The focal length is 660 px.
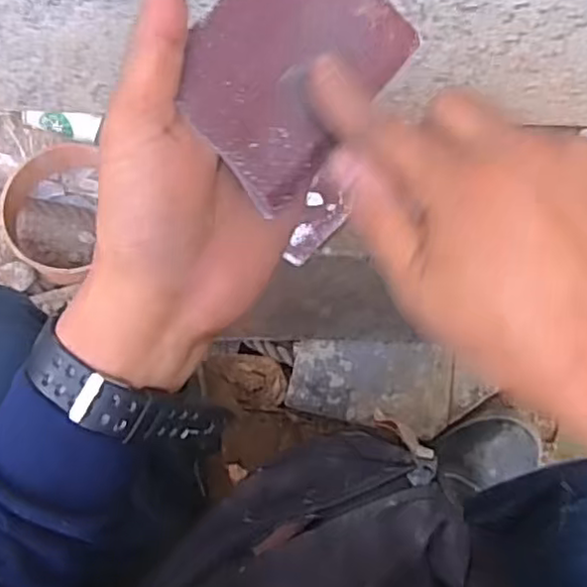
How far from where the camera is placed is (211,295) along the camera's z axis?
0.261 meters

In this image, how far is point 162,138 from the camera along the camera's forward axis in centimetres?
23.2

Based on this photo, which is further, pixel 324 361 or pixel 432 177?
pixel 324 361

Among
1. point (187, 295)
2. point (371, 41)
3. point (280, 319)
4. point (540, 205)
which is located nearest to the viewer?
point (540, 205)

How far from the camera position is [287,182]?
0.270 metres

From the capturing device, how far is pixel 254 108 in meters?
0.266

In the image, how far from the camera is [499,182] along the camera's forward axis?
0.233m

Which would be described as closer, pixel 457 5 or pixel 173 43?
pixel 173 43

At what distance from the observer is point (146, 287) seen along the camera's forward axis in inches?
9.54

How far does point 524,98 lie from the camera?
27.32 inches

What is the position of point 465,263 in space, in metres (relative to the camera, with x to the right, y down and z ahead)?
(0.059, -0.010, 0.236)

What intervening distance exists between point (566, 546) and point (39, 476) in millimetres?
288

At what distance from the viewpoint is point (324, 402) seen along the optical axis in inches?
29.19

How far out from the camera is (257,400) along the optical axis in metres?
0.772

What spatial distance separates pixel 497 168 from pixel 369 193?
0.046 m

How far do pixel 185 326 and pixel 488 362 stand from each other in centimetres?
11.4

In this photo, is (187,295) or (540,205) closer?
(540,205)

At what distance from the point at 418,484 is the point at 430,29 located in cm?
38.9

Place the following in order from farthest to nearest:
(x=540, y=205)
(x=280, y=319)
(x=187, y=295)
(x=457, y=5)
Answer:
(x=280, y=319), (x=457, y=5), (x=187, y=295), (x=540, y=205)

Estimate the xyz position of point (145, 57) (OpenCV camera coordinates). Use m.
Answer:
(-0.054, -0.084, 0.230)

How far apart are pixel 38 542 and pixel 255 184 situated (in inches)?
7.07

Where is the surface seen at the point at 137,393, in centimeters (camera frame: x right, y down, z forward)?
(-6.5, 4.1, 26.3)
